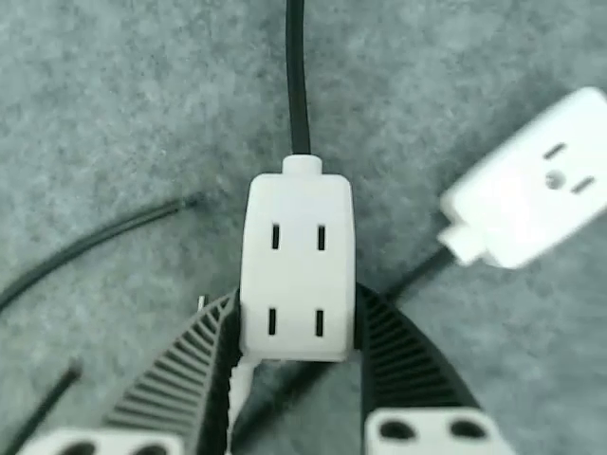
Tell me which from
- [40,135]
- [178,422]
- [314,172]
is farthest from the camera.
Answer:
[40,135]

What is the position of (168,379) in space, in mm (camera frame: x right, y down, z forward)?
(-27, 30, 86)

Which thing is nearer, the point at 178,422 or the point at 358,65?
the point at 178,422

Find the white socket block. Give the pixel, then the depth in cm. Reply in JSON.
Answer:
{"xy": [296, 257], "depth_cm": 11.1}

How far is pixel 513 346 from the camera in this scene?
133 mm

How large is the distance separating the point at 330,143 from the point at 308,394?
0.260 feet

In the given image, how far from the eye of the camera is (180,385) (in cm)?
8.4

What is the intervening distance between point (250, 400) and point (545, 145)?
0.370 ft

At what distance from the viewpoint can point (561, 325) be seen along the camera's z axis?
0.134 m

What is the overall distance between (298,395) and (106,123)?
106 millimetres

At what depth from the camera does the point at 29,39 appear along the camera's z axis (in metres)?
0.142

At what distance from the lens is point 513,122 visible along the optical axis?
0.457ft

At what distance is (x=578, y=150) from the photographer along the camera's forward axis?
116mm

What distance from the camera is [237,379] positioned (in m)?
0.130

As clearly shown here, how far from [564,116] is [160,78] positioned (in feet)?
0.399

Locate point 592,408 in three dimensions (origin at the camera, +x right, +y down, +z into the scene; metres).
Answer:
(0.090, 0.056, 0.132)

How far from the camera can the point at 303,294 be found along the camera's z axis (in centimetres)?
10.9

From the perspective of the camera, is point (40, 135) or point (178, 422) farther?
point (40, 135)
